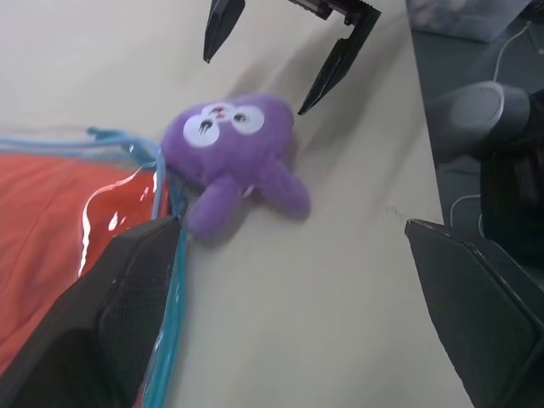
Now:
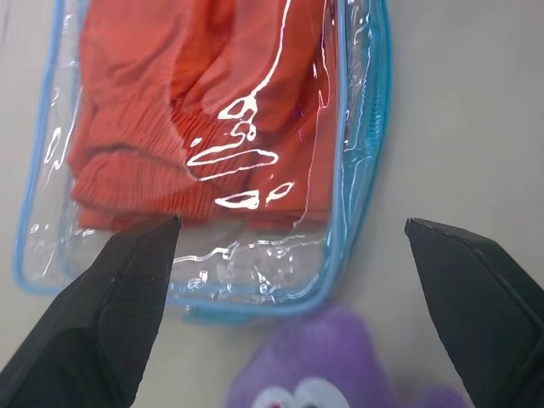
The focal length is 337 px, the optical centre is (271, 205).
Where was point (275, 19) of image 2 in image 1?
moved
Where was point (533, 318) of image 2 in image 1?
on the gripper
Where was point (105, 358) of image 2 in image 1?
on the gripper
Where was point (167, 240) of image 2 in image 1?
on the gripper
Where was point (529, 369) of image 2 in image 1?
on the gripper
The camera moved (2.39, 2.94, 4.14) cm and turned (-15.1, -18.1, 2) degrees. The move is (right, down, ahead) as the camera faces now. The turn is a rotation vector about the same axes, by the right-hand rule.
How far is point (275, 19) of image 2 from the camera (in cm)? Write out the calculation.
In image 1: it moved, so can't triangulate
Estimated depth ~ 15.2 cm
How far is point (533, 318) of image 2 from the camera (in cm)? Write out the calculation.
In image 1: it moves with the camera, so can't triangulate
Estimated depth ~ 5.8 cm
